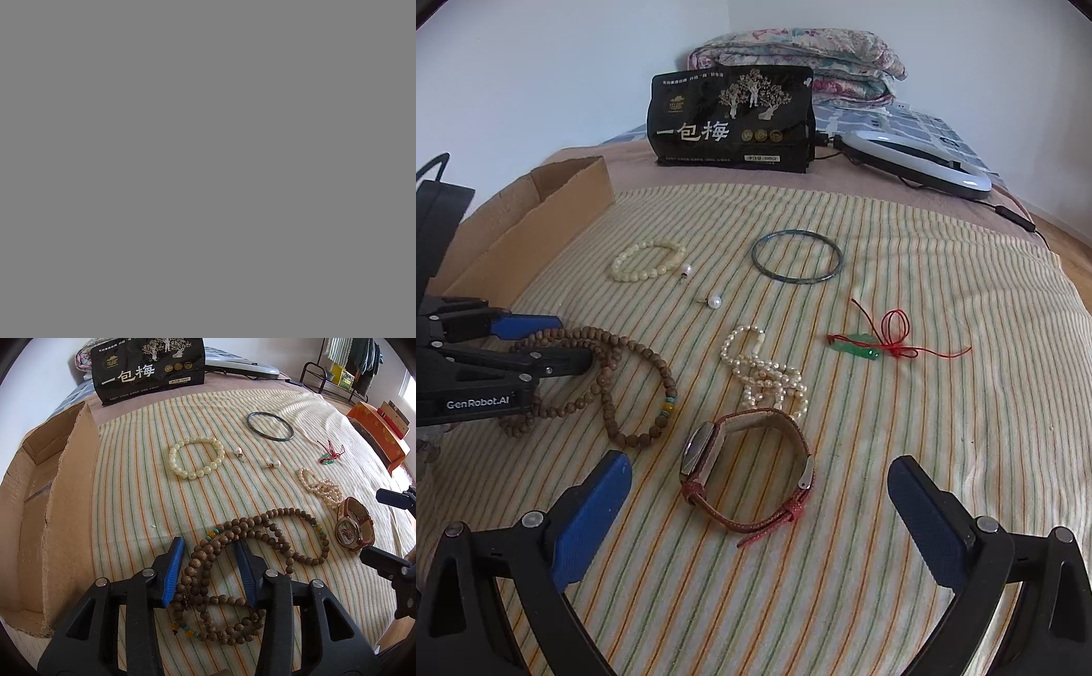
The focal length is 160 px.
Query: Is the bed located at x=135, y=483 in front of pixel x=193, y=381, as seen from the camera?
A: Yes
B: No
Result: A
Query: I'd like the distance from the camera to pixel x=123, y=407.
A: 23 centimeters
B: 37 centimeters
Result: A
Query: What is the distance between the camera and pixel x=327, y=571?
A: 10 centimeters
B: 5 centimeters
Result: A
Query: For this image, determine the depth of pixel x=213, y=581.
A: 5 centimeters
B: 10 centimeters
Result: B
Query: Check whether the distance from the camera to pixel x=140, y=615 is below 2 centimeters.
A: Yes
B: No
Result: B
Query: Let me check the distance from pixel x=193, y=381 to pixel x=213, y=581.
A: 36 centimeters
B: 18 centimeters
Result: A
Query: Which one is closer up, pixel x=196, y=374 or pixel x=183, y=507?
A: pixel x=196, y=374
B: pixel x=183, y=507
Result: B
